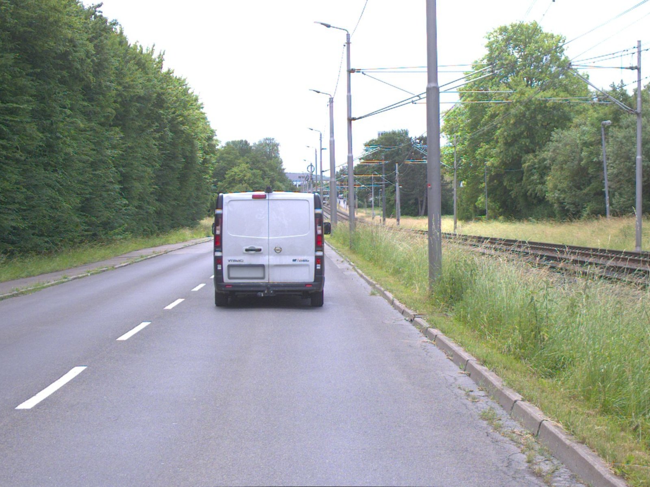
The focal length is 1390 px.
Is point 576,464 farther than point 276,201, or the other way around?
point 276,201

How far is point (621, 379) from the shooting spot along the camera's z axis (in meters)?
10.6

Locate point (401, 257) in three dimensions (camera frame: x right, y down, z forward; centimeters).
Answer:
(189, 36, 3438)

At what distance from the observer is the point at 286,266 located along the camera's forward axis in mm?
22204

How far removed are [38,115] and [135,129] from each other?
91.7 feet

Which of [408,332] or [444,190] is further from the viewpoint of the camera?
[444,190]

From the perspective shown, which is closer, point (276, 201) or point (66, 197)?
point (276, 201)

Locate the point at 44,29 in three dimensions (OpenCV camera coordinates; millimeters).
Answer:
(-9129, -6925, 45260)

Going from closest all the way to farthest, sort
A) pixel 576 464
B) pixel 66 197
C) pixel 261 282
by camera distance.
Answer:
pixel 576 464 → pixel 261 282 → pixel 66 197

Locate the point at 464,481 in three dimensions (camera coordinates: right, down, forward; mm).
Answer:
(795, 1349, 7948)

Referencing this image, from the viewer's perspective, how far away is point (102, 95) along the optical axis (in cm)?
6617

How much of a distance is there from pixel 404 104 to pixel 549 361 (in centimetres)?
4279

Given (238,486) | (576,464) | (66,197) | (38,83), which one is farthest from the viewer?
(66,197)

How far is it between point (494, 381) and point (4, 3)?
102ft

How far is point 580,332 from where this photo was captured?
12.9 m

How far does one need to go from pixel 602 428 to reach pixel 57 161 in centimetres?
4638

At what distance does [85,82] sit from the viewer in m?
58.1

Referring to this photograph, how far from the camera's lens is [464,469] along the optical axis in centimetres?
836

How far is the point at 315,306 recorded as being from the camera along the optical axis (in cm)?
2293

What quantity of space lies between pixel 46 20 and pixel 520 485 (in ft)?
132

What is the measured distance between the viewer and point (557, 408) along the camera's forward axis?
10.2 metres

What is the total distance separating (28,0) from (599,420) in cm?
3575

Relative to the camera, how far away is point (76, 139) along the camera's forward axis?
56.7m
